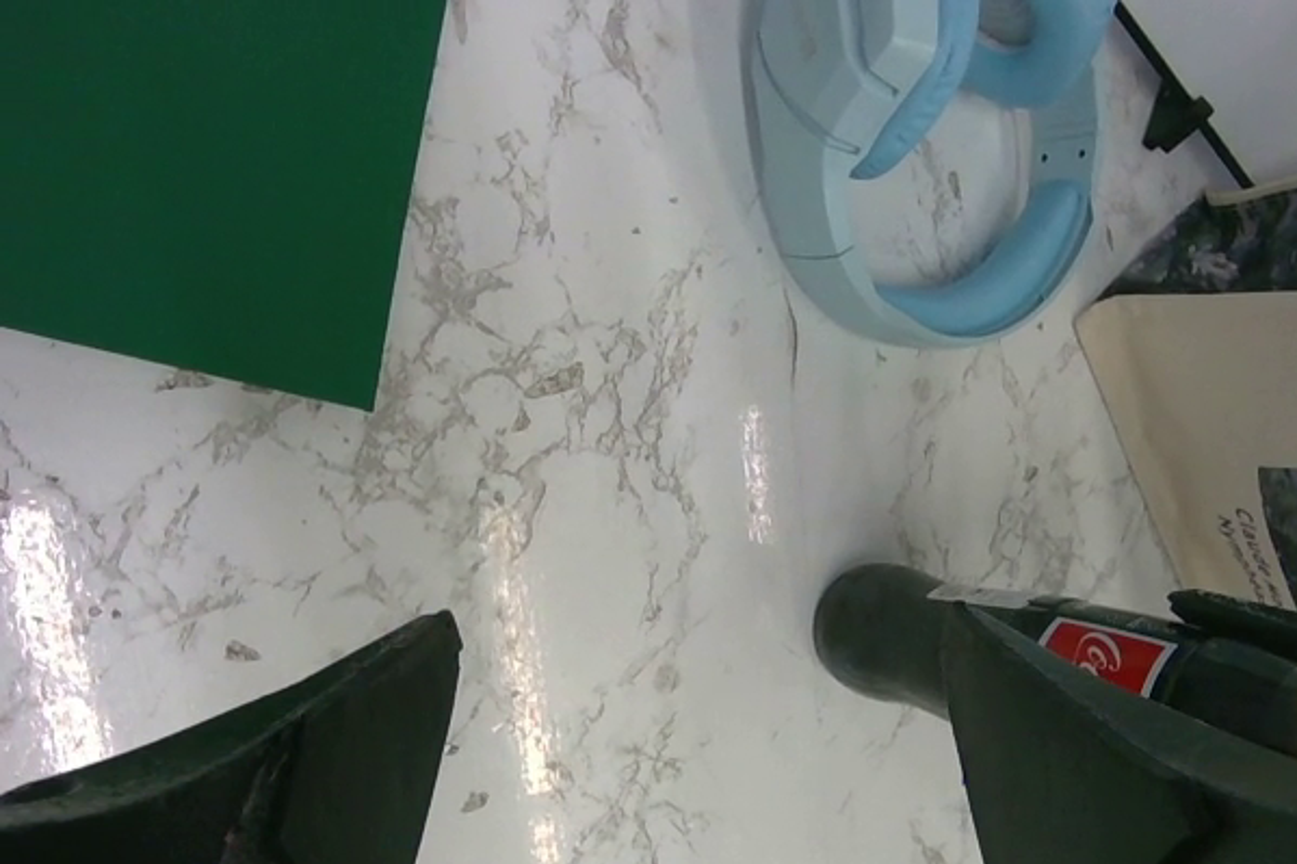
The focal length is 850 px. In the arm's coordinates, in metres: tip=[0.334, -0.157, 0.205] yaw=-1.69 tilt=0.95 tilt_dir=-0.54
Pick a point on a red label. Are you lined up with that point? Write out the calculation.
Red label: pixel (1114, 655)
Spot straight below the gripper: (443, 554)
Error right in the picture ≈ 0.178 m
Error up in the picture ≈ -0.030 m
Picture right, in the arm's axes = (cos(yaw), sin(yaw)) = (cos(-1.69), sin(-1.69)) = (-0.119, -0.993)
Picture up, in the arm's axes = (-sin(yaw), cos(yaw)) = (0.993, -0.119)
Move = error right × picture right + error up × picture up = 0.178 × (-0.119, -0.993) + (-0.030) × (0.993, -0.119) = (-0.051, -0.173) m
Target = tip + move = (0.334, -0.157) + (-0.051, -0.173) = (0.283, -0.330) m
Distance to move = √((-0.051)² + (-0.173)²) = 0.180 m
Lined up (within 0.02 m)? 0.180 ≥ 0.02, so no
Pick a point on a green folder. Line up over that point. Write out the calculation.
Green folder: pixel (208, 152)
Spot straight below the gripper: (443, 554)
Error right in the picture ≈ -0.074 m
Error up in the picture ≈ 0.127 m
Picture right, in the arm's axes = (cos(yaw), sin(yaw)) = (cos(-1.69), sin(-1.69)) = (-0.119, -0.993)
Picture up, in the arm's axes = (-sin(yaw), cos(yaw)) = (0.993, -0.119)
Move = error right × picture right + error up × picture up = -0.074 × (-0.119, -0.993) + 0.127 × (0.993, -0.119) = (0.135, 0.058) m
Target = tip + move = (0.334, -0.157) + (0.135, 0.058) = (0.469, -0.099) m
Distance to move = √(0.135² + 0.058²) = 0.147 m
Lined up before the move (within 0.02 m)? 0.147 ≥ 0.02, so no
